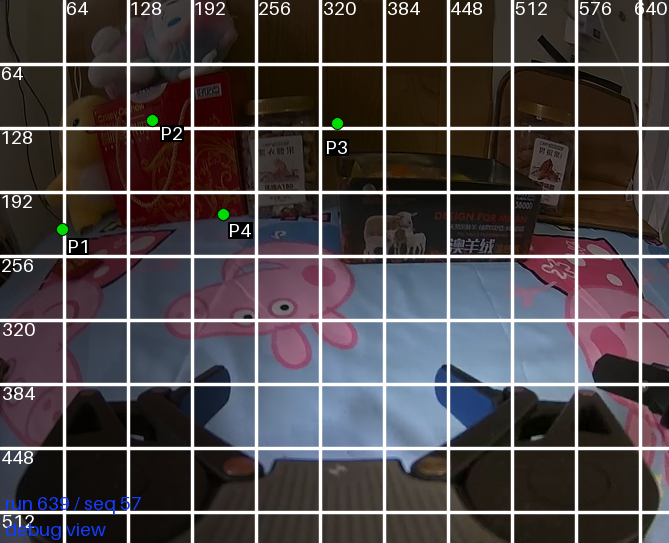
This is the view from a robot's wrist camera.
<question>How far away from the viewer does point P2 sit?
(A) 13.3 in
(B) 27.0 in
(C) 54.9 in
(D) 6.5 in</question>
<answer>(A) 13.3 in</answer>
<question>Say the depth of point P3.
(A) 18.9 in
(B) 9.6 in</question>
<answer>(A) 18.9 in</answer>
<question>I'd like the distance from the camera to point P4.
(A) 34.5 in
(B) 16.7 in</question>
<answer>(B) 16.7 in</answer>
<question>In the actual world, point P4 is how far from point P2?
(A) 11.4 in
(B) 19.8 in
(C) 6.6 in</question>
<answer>(C) 6.6 in</answer>
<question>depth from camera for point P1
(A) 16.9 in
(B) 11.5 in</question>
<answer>(A) 16.9 in</answer>
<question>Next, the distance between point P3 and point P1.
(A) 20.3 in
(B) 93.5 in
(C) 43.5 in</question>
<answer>(A) 20.3 in</answer>
